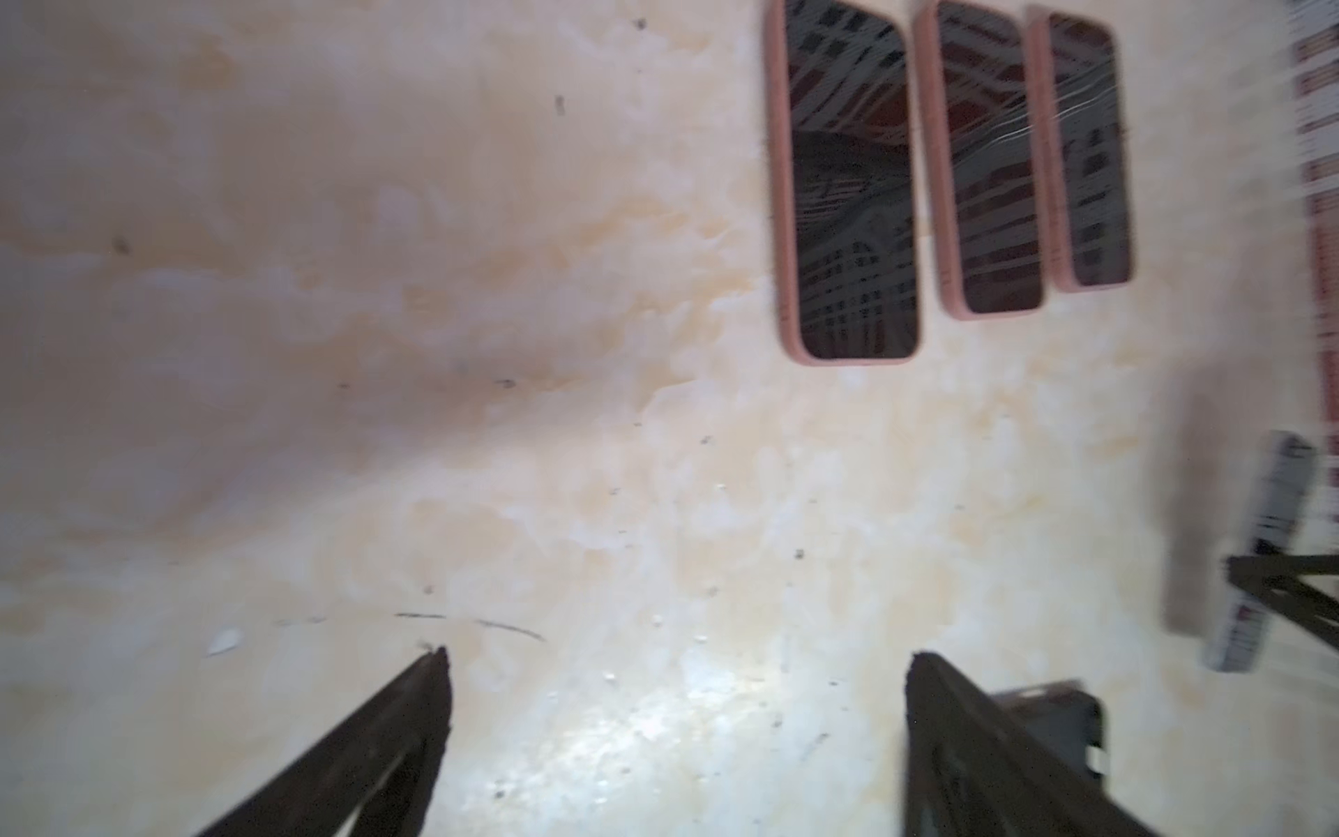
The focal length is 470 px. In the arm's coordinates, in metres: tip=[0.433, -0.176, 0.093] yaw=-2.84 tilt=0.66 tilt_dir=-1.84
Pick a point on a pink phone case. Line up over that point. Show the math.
Pink phone case: at (932, 94)
Spot straight below the gripper: (586, 583)
Gap right in the image ≈ 0.167 m
Gap up in the image ≈ 0.210 m
Image right, in the arm's axes = (cos(yaw), sin(yaw)) = (cos(-2.84), sin(-2.84)) = (-0.955, -0.297)
Image up, in the arm's axes = (-sin(yaw), cos(yaw)) = (0.297, -0.955)
Move = gap right * image right + gap up * image up = 0.167 * (-0.955, -0.297) + 0.210 * (0.297, -0.955) = (-0.097, -0.250) m
New position = tip + move = (0.433, -0.176) + (-0.097, -0.250) = (0.336, -0.426) m
Length of the move = sqrt((-0.097)^2 + (-0.250)^2) = 0.268 m
Lined up before moving (within 0.02 m)? 0.268 >= 0.02, so no
